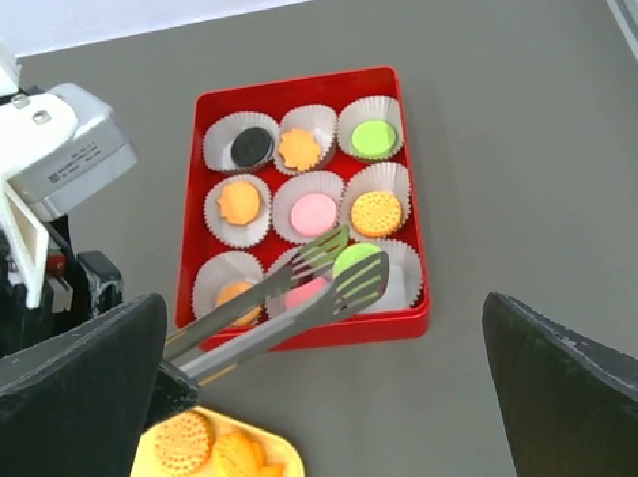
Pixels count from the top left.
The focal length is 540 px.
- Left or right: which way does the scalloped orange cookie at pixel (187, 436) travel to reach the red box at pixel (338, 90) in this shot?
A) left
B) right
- B
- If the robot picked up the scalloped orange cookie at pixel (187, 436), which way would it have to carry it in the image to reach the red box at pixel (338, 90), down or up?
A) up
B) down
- A
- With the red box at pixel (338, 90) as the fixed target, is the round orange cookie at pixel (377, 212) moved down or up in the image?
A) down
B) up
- B
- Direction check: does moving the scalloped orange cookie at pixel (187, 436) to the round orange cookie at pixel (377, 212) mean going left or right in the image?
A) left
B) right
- B
